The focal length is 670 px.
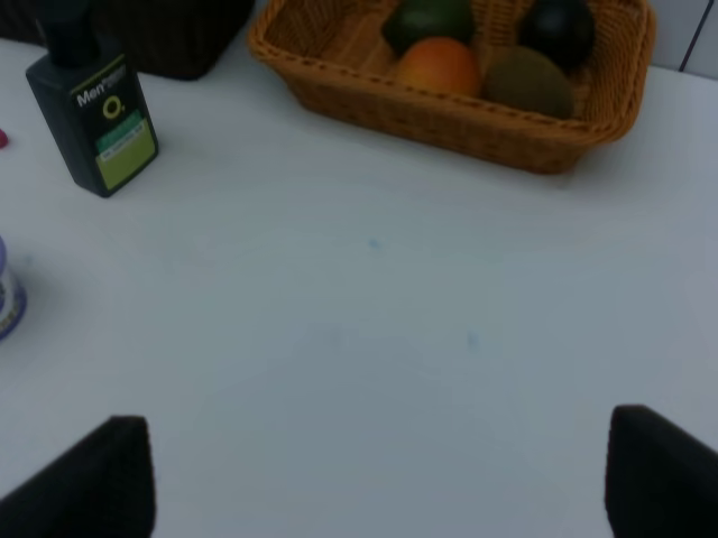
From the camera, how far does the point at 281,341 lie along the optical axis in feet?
1.399

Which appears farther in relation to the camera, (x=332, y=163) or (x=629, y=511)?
(x=332, y=163)

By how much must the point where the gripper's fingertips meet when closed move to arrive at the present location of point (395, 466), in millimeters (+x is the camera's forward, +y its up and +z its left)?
(260, -77, -16)

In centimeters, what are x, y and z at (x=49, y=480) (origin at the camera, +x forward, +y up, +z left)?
(9.6, -2.9, 4.3)

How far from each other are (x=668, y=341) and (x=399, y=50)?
315 mm

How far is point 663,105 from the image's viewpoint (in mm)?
563

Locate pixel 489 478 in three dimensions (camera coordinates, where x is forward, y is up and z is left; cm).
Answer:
(37.7, -11.3, -7.2)

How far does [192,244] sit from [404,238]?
148 millimetres

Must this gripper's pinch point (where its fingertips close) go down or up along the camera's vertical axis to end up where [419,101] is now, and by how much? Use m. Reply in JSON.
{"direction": "up", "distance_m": 0.152}

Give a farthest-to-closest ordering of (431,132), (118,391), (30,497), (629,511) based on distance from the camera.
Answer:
(431,132)
(118,391)
(629,511)
(30,497)

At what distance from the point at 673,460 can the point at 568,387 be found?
0.318m

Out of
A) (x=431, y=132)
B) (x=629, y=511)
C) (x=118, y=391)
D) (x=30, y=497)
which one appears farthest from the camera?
(x=431, y=132)

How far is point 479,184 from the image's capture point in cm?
51.0

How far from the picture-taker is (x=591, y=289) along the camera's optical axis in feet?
1.485

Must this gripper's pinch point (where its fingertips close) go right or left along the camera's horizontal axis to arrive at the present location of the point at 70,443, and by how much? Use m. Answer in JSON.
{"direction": "left", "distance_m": 0.049}

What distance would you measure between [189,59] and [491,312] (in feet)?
1.078

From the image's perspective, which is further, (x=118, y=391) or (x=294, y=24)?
(x=294, y=24)

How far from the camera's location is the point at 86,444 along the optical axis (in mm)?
106

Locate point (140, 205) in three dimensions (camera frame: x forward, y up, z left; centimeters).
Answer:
(49.4, 5.0, 15.9)

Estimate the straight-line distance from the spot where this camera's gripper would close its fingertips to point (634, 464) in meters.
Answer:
0.044

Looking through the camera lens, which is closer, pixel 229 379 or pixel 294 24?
pixel 229 379

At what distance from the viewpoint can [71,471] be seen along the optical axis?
100 mm

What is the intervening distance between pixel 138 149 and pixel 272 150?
0.099m

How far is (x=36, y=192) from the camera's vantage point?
0.501 m

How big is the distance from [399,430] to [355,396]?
0.034 meters

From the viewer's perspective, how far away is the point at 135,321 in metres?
0.434

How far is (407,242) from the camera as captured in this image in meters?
0.475
